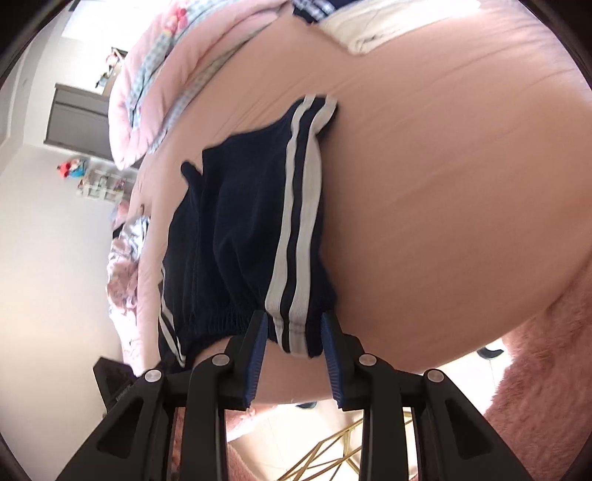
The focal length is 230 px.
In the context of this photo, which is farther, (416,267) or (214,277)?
(214,277)

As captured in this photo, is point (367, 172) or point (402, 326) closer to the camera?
point (402, 326)

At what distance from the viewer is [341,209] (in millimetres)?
125

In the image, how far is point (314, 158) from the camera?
0.409 ft

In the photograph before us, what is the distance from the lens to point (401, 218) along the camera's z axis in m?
0.102

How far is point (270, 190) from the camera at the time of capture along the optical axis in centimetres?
14.4

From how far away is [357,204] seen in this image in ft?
0.388

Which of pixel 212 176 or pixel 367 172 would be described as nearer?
pixel 367 172

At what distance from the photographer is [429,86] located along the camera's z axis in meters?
0.096

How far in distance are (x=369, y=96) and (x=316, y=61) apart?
0.102 m

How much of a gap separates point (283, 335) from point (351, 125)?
0.136 m

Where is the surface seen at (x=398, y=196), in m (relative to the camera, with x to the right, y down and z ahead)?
(0.053, -0.031, 0.104)

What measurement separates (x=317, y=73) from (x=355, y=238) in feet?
0.554

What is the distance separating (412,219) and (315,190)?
53 mm

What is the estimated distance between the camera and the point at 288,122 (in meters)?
0.149

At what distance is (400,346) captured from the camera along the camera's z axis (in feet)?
0.301

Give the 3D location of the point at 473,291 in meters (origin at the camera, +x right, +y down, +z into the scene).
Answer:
(0.076, 0.014, 0.074)
